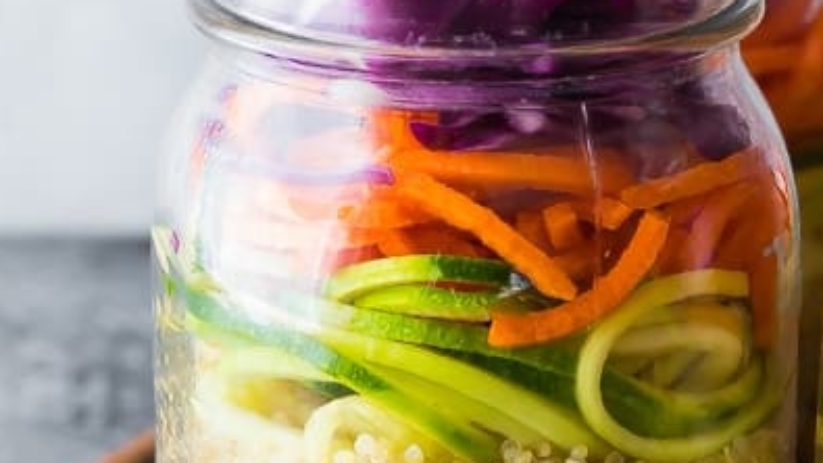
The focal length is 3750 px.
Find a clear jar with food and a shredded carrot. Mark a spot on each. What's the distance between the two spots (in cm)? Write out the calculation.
Clear jar with food: pixel (474, 359), depth ≈ 44.6 cm
Shredded carrot: pixel (517, 169), depth ≈ 44.5 cm
Offset across the image ≈ 2.3 cm
Depth offset = 44.6 - 44.5 = 0.1 cm
Straight-line distance = sqrt(offset across the image^2 + depth offset^2) = sqrt(2.3^2 + 0.1^2) = 2.3 cm
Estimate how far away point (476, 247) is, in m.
0.444
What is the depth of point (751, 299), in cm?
46.6
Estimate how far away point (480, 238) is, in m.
0.442
